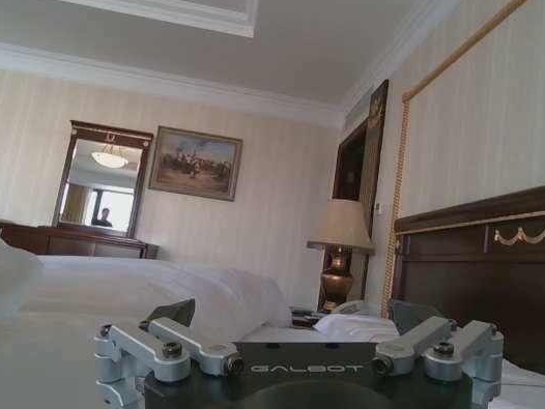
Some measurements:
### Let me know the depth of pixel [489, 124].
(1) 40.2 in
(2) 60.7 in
2

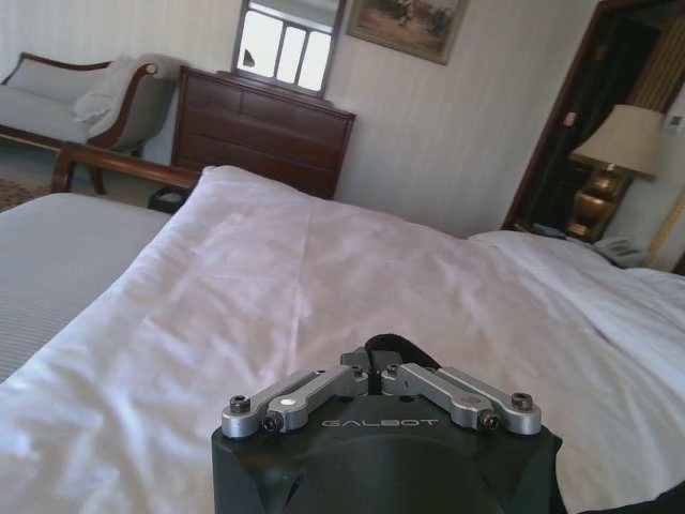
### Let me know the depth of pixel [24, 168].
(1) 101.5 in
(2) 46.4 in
1

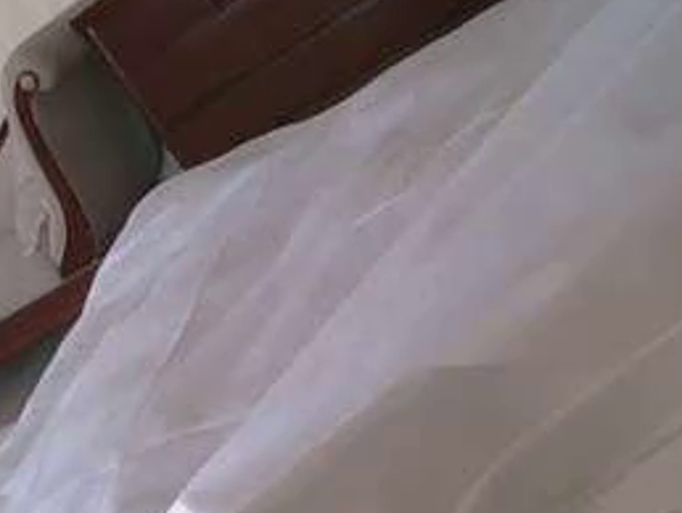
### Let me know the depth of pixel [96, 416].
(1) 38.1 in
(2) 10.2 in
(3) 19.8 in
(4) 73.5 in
1

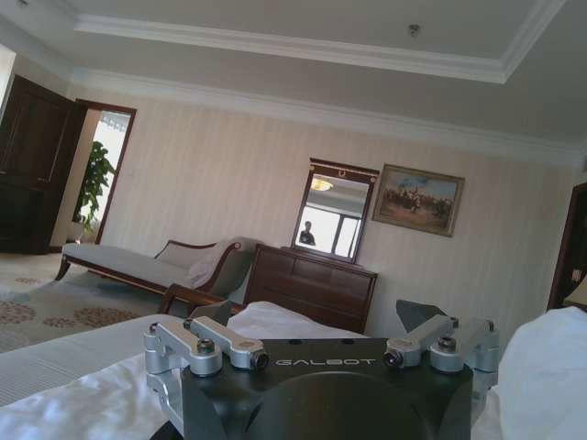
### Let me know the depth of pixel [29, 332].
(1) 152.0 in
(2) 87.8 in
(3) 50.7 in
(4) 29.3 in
2

